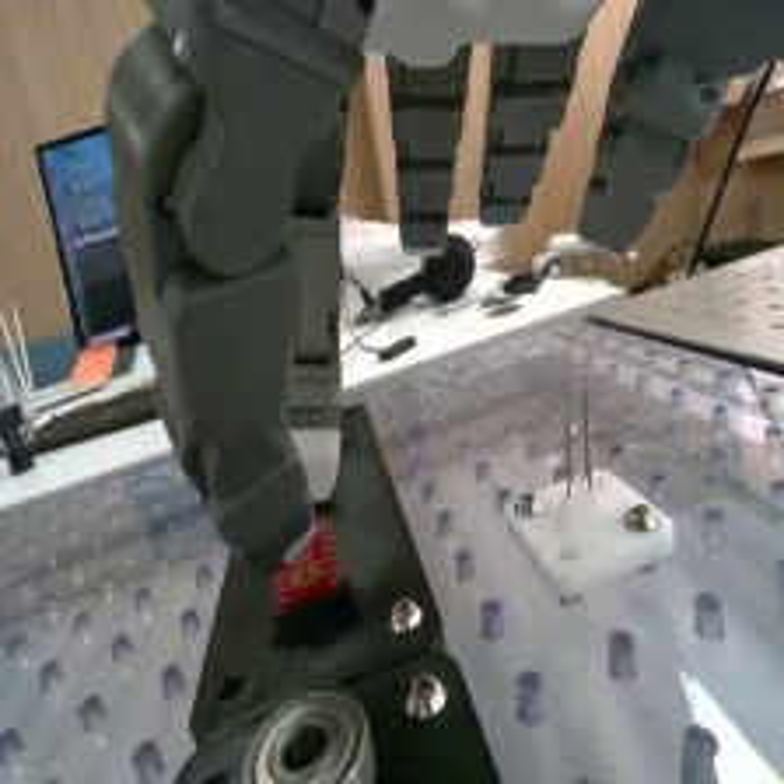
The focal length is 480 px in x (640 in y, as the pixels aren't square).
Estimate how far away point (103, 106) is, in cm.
241.7
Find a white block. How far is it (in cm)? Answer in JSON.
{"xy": [593, 551], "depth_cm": 14.0}
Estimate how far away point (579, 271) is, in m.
2.82
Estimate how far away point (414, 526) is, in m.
0.19
